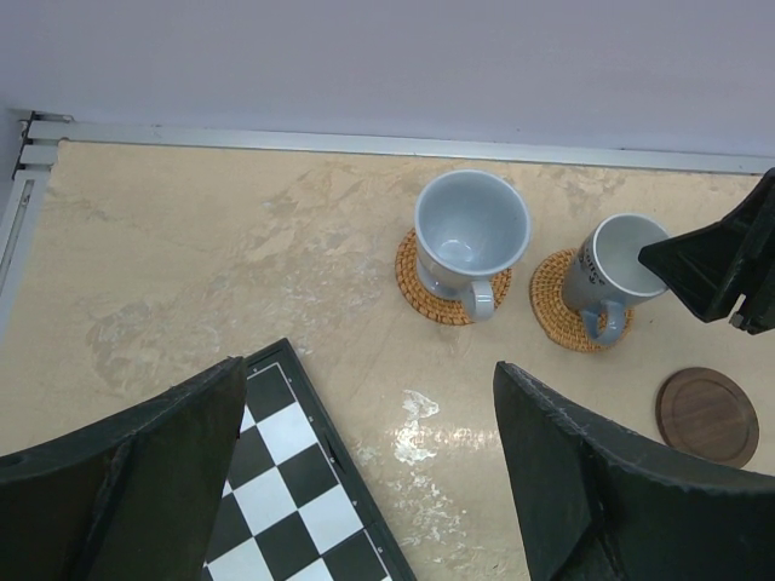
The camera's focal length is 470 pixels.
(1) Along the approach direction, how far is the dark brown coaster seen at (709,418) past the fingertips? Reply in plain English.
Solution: The axial distance from the jaws to the dark brown coaster seen at (709,418) is 0.108 meters.
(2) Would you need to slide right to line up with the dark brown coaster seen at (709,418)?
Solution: yes
